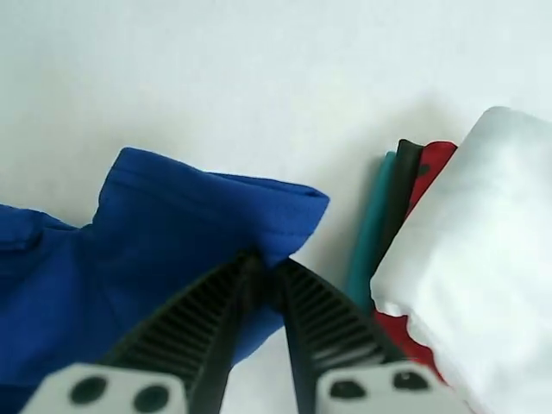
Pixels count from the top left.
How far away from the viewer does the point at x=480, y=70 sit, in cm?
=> 26.9 cm
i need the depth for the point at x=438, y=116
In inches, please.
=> 10.1 in
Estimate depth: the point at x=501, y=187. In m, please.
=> 0.174 m
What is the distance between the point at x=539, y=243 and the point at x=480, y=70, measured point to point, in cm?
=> 15.3 cm
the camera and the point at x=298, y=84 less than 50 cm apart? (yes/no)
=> yes
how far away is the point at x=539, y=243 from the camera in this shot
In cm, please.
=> 16.6 cm
